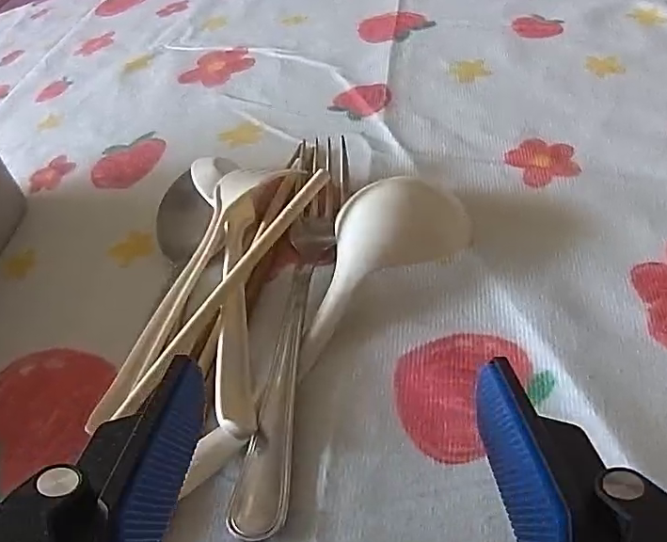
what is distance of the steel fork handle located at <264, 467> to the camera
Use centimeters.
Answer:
18.3
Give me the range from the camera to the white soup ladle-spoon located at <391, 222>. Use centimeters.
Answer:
21.4
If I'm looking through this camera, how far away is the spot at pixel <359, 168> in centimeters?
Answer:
27.6
